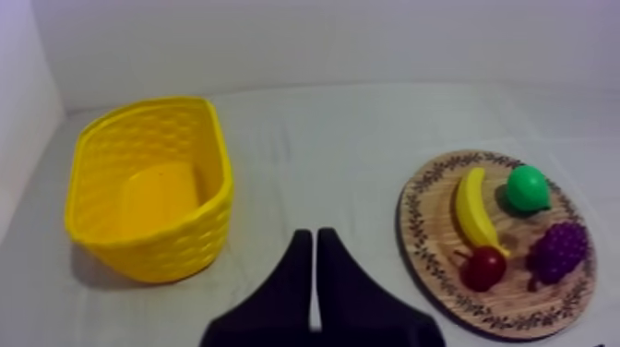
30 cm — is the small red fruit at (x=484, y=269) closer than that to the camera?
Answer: no
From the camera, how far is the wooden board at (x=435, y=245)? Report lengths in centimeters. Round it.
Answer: 43 cm
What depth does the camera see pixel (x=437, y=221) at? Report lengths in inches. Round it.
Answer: 18 in
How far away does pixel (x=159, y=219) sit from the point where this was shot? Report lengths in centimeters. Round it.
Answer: 45 cm
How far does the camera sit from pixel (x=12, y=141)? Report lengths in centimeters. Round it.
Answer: 46 cm
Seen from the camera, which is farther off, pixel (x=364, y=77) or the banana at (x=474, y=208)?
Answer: pixel (x=364, y=77)
